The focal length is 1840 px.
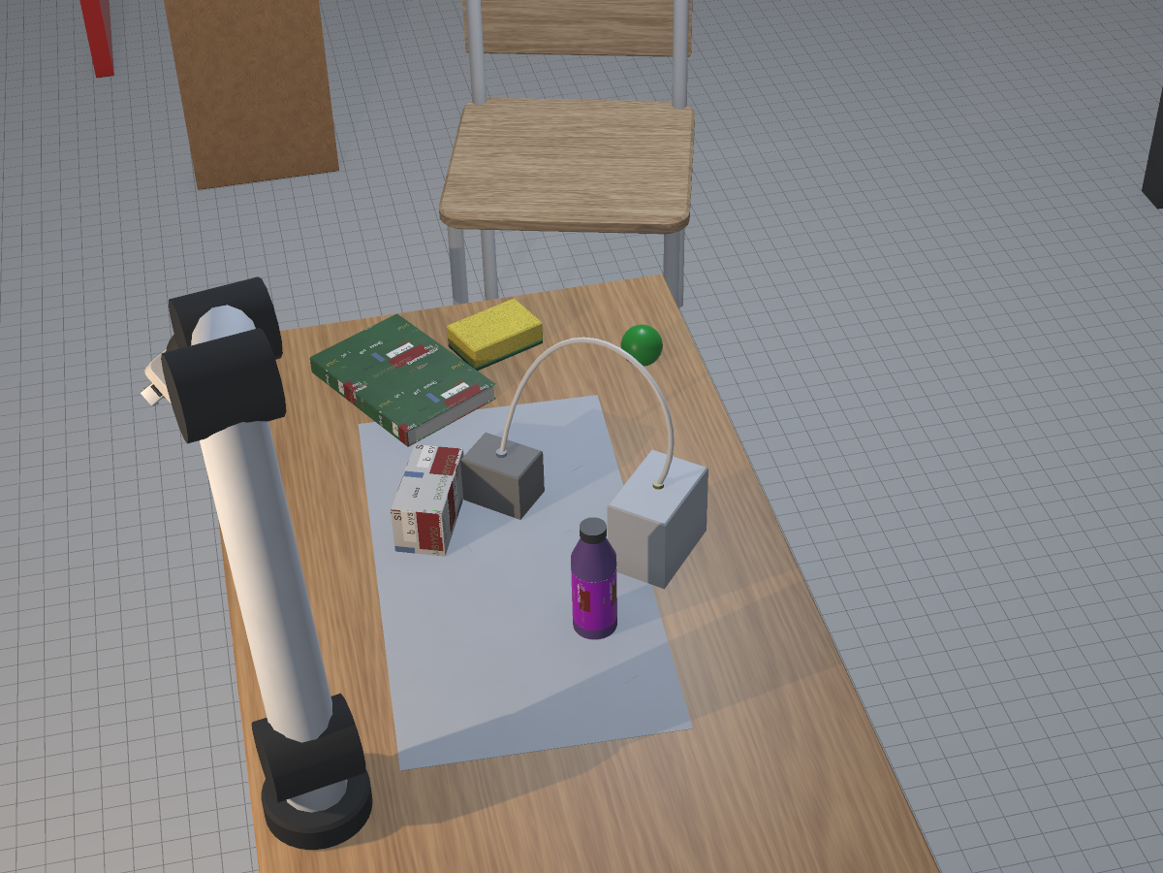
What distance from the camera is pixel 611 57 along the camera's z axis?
4583 mm

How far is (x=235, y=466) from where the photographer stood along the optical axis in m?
1.71

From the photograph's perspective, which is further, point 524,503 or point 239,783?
point 239,783

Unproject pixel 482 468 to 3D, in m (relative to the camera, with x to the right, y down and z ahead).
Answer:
(-0.121, 0.040, 2.244)

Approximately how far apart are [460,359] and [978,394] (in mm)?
1392

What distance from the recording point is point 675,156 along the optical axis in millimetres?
3334

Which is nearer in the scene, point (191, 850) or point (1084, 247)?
point (191, 850)

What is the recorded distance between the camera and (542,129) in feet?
11.21

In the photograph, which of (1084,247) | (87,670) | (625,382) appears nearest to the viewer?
(625,382)

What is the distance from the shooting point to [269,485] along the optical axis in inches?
68.05

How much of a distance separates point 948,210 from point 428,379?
190.9 centimetres

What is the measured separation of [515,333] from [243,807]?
866 millimetres

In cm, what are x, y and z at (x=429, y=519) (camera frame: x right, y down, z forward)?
(-18.0, 9.8, 218.4)

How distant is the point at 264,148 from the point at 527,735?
2.41 metres

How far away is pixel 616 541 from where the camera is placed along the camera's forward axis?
85.01 inches

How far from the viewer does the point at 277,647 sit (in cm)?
178.4

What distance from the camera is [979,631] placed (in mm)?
3041
